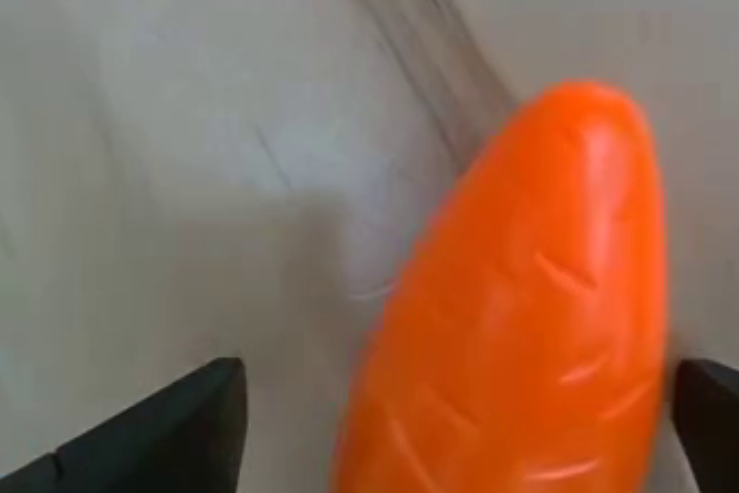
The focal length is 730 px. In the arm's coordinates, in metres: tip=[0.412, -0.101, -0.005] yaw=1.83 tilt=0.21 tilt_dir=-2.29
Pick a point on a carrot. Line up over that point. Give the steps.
Carrot: at (504, 391)
Going straight down, the gripper lands at: (487, 389)
Gap right in the image ~ 0.003 m
Gap up in the image ~ 0.007 m
Image right, in the arm's axes = (cos(yaw), sin(yaw)) = (cos(1.83), sin(1.83)) = (-0.256, 0.967)
Image up, in the arm's axes = (-sin(yaw), cos(yaw)) = (-0.967, -0.256)
Move = gap right * image right + gap up * image up = 0.003 * (-0.256, 0.967) + 0.007 * (-0.967, -0.256) = (-0.008, 0.001) m
New position = tip + move = (0.412, -0.101) + (-0.008, 0.001) = (0.404, -0.100) m
Distance to move = sqrt((-0.008)**2 + 0.001**2) = 0.008 m
Lined up before moving (within 0.02 m)? 0.008 < 0.02, so yes
